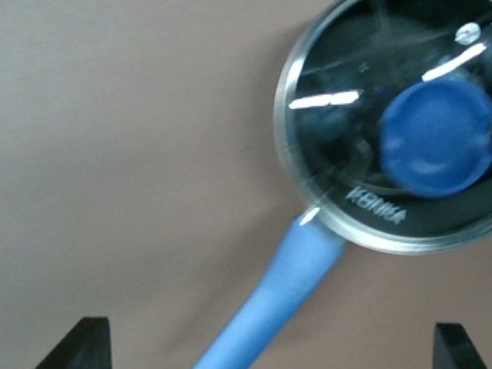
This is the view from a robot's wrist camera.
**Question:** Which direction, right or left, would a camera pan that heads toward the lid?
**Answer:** right

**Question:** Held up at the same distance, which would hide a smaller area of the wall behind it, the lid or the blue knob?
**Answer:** the blue knob

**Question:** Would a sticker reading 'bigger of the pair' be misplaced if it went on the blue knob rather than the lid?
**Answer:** yes

